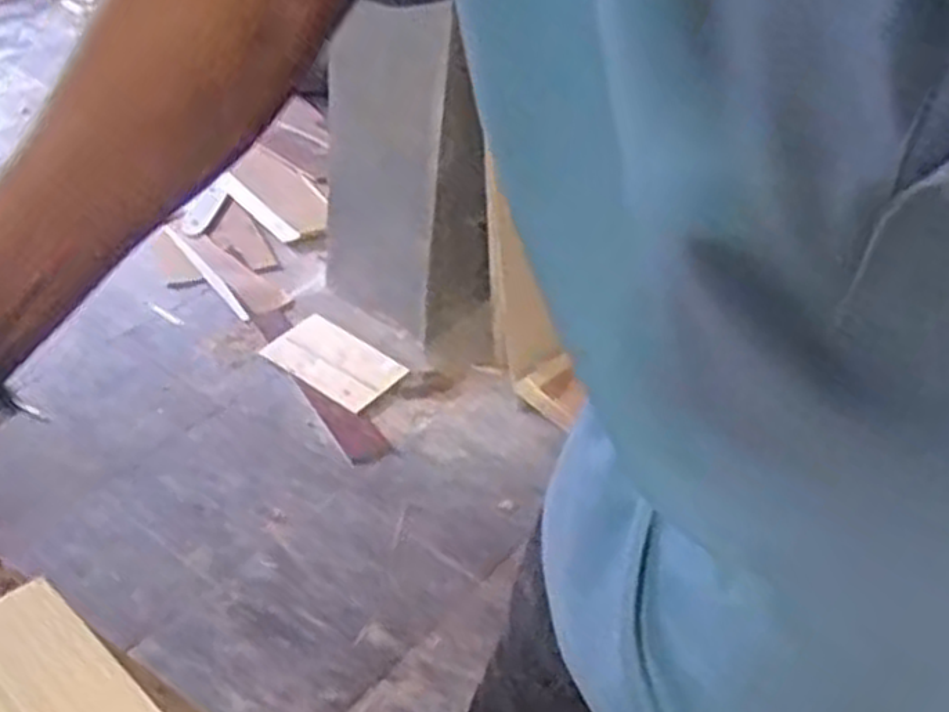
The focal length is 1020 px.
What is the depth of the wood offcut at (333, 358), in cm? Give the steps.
Edge pixels: (258, 351), (409, 371)
Real span ≈ 29.0 cm
Apparent span = √((409 - 258)² + (371 - 351)²) = 152 px
Depth = focal length · real span / apparent span = 1020 · 29.0 / 152 = 194.6 cm
